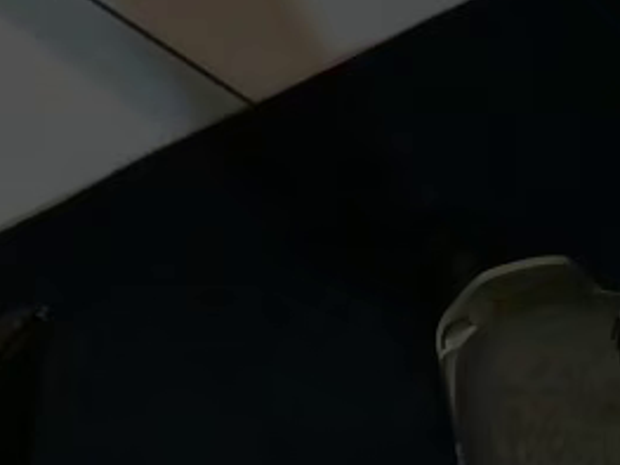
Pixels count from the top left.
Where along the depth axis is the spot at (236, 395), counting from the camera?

57.5 centimeters.

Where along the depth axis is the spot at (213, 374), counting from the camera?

57.3 centimeters.

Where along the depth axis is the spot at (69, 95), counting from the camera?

54.3 centimeters.

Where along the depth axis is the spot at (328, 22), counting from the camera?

53.9 centimeters.

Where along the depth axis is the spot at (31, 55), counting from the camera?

53.8 centimeters.

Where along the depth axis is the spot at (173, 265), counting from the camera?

56.4 centimeters.

